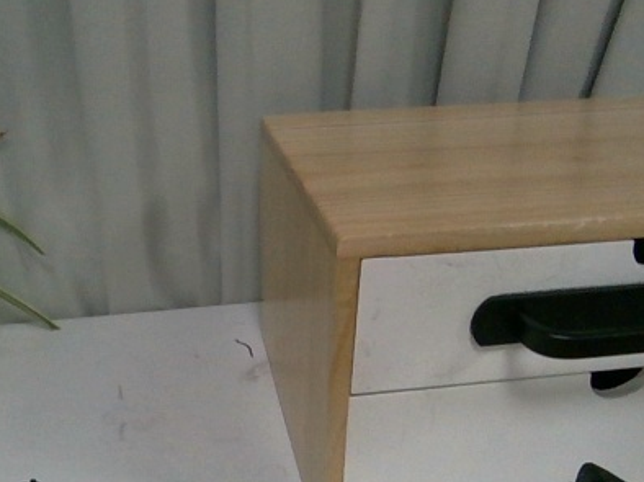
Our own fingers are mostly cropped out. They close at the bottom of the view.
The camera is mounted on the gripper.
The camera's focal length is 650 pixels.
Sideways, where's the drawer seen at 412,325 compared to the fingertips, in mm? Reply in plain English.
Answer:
83 mm right or so.
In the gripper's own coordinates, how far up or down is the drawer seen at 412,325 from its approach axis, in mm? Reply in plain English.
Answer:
Move the gripper 92 mm down.
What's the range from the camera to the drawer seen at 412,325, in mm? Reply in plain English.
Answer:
That's 331 mm.
